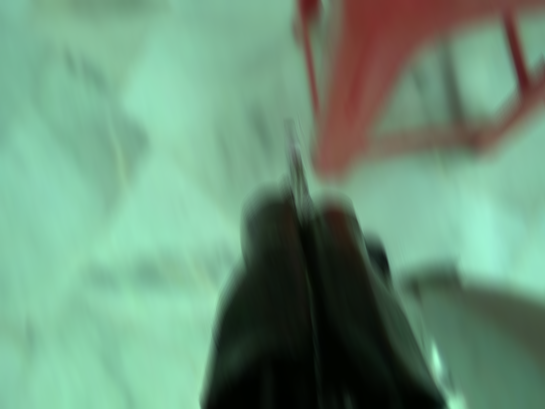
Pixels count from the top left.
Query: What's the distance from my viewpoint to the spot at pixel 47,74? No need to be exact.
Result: 852 mm
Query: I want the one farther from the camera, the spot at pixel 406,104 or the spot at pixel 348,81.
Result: the spot at pixel 406,104
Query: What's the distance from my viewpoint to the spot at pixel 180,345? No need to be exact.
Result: 680 mm
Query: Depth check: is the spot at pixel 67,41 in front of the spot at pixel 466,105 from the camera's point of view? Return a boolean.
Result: false
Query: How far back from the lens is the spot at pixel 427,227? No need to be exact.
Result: 638 mm
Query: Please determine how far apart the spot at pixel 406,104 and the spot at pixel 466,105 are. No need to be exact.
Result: 109 mm
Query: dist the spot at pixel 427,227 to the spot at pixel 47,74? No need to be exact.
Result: 942 mm
